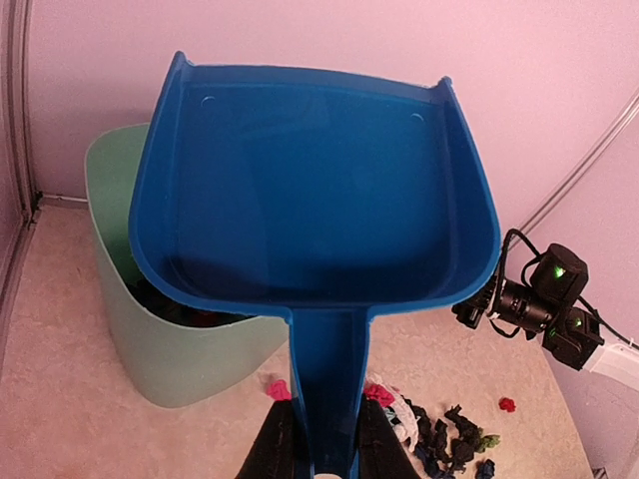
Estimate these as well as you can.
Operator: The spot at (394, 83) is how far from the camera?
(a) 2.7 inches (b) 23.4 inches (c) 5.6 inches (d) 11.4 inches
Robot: c
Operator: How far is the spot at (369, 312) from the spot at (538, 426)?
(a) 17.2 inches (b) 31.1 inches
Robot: b
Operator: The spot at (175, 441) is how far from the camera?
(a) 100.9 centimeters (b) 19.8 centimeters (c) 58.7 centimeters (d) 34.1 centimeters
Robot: d
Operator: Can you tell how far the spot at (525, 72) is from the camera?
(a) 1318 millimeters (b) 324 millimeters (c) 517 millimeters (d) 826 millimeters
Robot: c
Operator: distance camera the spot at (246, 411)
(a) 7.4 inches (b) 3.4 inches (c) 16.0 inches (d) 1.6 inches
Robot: c
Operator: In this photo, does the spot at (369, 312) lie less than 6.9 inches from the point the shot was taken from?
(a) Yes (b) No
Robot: a
